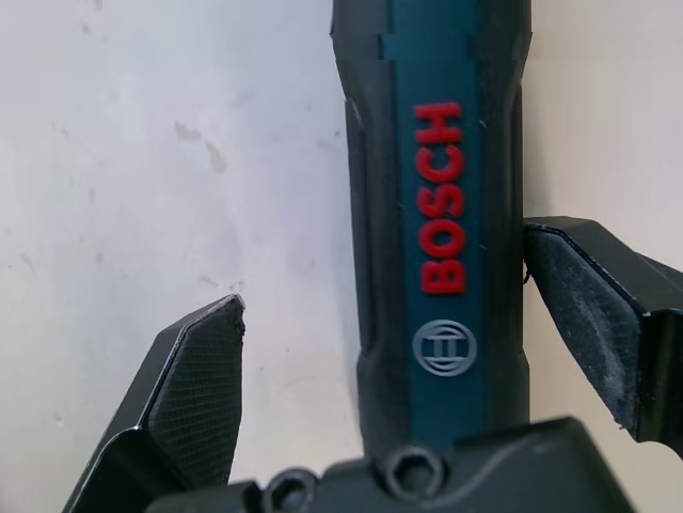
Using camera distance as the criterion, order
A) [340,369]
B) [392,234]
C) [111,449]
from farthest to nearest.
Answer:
[340,369] → [392,234] → [111,449]

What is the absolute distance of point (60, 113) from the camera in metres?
0.13

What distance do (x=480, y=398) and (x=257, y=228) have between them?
7.7 cm

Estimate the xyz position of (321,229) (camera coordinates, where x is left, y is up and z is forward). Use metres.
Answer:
(0.006, 0.007, 0.124)

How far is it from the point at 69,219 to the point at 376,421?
0.12 metres

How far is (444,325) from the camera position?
8.7 centimetres

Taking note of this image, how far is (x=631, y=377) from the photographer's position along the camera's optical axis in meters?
0.06

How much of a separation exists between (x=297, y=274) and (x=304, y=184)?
2.7 cm

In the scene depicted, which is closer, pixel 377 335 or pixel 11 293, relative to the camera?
pixel 377 335

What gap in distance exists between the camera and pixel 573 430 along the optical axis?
5.1 cm

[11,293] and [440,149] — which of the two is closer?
[440,149]

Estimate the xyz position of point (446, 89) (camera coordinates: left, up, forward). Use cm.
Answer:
(-2.0, 3.1, 8.0)

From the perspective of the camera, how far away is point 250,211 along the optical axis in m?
0.13

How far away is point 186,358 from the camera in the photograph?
0.07 m

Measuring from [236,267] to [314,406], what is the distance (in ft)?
0.17

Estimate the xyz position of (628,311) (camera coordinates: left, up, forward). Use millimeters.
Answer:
(-43, -9, 62)

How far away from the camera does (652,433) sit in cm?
6.4

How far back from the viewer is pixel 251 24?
4.48 inches

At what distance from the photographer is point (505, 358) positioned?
9.4 cm

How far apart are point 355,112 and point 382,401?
63mm

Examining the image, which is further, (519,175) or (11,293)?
(11,293)

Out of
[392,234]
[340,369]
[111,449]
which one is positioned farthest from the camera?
[340,369]

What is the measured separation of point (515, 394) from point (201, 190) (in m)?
0.10
